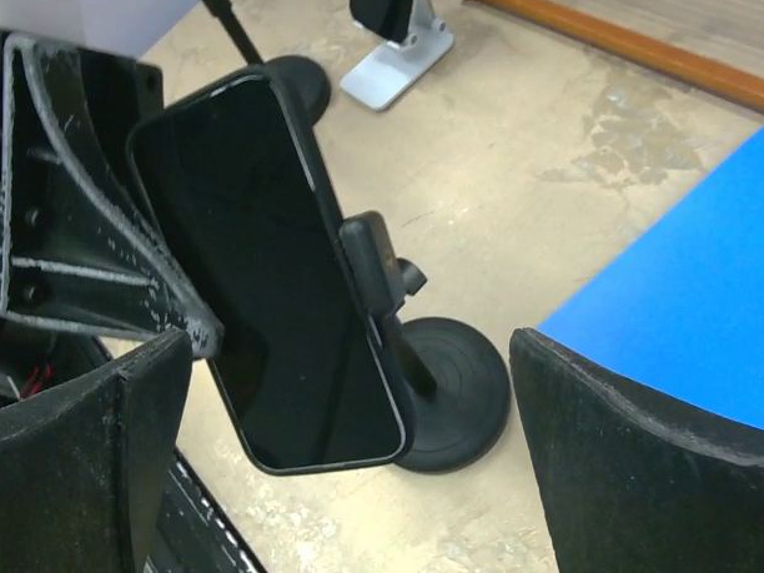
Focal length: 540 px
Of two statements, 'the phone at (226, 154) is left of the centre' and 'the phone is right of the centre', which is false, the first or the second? the second
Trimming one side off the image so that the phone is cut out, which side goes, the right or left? left
